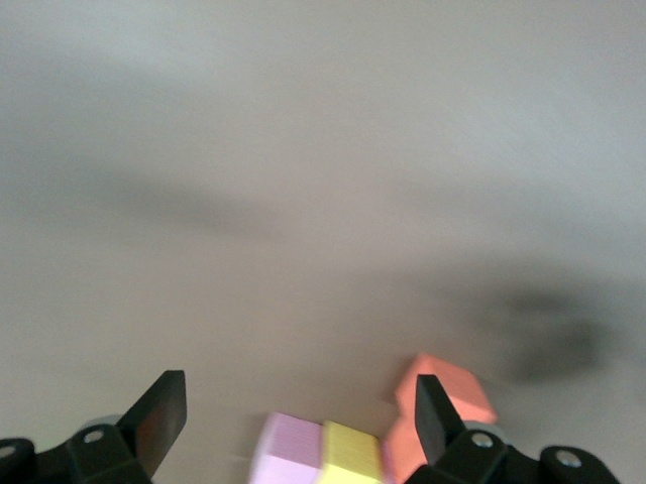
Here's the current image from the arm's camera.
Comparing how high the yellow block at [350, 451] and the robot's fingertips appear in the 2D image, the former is lower.
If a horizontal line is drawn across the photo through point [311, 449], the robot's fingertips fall above it.
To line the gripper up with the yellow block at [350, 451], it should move 3.7cm to the right and 18.2cm down.
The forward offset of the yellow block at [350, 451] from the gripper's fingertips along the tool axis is 24.3cm.
